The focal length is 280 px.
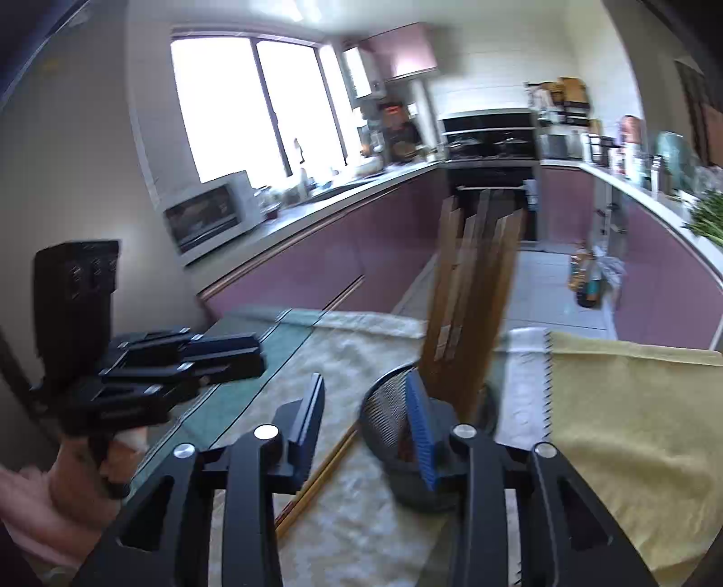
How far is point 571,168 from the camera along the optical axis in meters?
1.451

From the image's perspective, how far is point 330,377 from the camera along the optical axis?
345 millimetres

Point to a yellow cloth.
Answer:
(633, 429)

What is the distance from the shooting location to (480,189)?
1983mm

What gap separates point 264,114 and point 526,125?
215.1cm

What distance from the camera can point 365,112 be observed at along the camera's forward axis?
6.563 ft

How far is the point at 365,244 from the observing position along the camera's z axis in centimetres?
132.9

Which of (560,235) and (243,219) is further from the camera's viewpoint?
(560,235)

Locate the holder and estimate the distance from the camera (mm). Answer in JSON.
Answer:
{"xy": [393, 434], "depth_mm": 189}

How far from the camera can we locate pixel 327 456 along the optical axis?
245 millimetres

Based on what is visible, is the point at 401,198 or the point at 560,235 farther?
the point at 560,235

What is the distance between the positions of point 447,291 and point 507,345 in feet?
0.599

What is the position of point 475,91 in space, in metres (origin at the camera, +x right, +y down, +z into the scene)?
(1.063, -2.093, 1.837)

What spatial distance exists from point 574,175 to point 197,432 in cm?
249.4

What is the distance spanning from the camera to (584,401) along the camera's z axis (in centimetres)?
20.5

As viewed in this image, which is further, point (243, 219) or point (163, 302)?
point (243, 219)

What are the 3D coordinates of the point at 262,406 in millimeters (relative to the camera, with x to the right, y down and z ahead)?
(-128, 119, 325)

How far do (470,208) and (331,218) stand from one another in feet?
5.086

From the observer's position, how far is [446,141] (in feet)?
7.174
